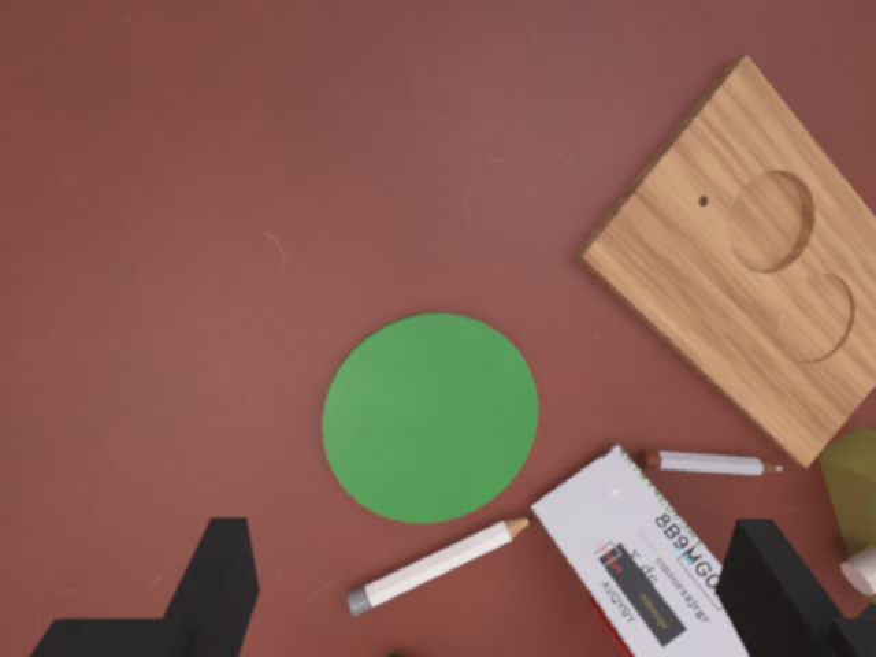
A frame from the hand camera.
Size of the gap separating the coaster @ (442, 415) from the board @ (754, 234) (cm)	5.0cm
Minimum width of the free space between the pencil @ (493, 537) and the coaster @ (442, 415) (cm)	1.2cm
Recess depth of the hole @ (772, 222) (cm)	0.8cm
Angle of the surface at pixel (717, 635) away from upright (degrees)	41 deg
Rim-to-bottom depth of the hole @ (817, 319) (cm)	0.3cm
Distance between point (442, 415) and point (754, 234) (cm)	18.0cm
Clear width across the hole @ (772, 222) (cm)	4.9cm
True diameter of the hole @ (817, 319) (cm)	4.7cm
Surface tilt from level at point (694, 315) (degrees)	0 deg
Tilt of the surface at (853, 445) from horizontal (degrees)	90 deg
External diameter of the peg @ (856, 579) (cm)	1.8cm
